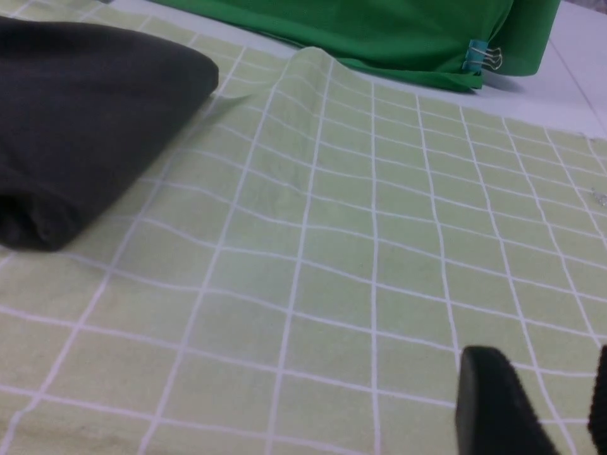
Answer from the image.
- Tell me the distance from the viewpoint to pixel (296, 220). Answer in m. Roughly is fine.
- About 0.37 m.
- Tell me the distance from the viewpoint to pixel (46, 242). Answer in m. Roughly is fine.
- About 0.30 m.
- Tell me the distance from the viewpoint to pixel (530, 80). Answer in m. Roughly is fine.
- About 0.71 m.
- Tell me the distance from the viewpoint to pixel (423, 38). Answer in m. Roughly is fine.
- About 0.61 m.
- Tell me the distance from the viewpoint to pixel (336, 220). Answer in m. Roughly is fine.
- About 0.38 m.
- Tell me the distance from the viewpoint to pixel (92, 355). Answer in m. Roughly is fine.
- About 0.26 m.
